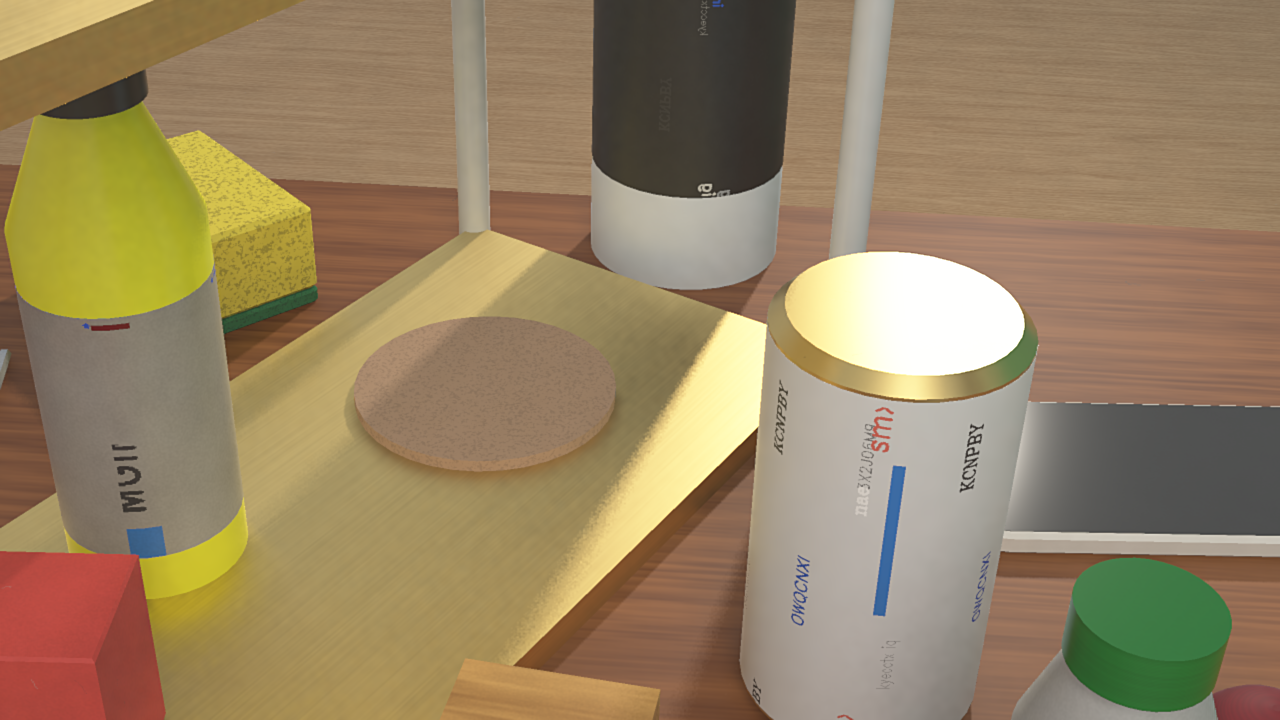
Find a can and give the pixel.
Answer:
(881, 487)

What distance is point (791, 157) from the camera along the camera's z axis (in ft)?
8.022

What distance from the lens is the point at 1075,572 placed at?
20.41 inches

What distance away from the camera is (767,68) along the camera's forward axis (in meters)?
0.619

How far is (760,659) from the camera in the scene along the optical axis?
0.451m

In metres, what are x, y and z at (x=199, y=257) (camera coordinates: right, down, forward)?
(-0.116, -0.027, 0.441)

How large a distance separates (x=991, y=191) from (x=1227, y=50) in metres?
0.739

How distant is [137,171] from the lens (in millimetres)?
422

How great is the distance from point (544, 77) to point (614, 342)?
2.113 meters

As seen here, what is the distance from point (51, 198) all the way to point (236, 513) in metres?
0.114

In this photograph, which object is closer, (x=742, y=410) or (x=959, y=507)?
(x=959, y=507)

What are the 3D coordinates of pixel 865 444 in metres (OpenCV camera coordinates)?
(0.053, 0.020, 0.394)

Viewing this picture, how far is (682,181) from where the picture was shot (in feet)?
2.073

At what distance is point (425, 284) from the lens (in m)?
0.634

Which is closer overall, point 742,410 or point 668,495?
point 668,495

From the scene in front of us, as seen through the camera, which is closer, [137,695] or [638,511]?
[137,695]

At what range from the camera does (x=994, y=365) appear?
39.1 cm

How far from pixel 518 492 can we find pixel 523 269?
14.1cm
